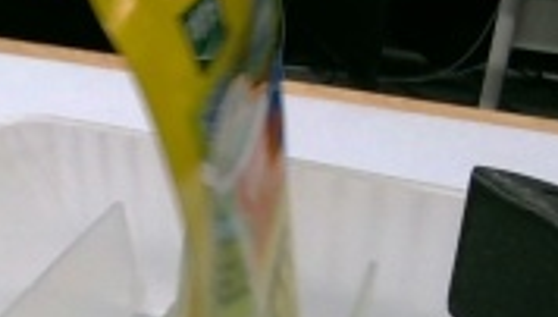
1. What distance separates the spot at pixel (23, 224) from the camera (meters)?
0.304 meters.
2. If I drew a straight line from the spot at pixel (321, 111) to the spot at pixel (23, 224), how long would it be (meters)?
0.253 meters.
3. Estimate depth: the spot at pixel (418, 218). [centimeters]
25.9 centimeters.
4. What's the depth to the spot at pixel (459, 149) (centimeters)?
45.9 centimeters.
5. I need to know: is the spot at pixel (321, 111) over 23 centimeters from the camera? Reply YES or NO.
YES.
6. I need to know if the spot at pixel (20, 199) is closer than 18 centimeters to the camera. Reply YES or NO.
NO.
